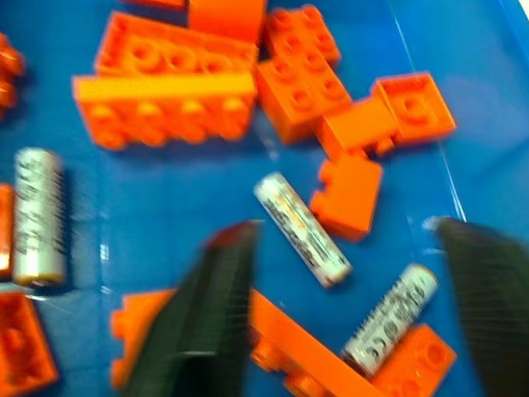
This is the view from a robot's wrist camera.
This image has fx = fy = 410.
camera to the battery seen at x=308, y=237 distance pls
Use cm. 15.5 cm.
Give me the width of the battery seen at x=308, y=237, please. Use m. 0.013 m.
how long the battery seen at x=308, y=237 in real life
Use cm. 4.8 cm.
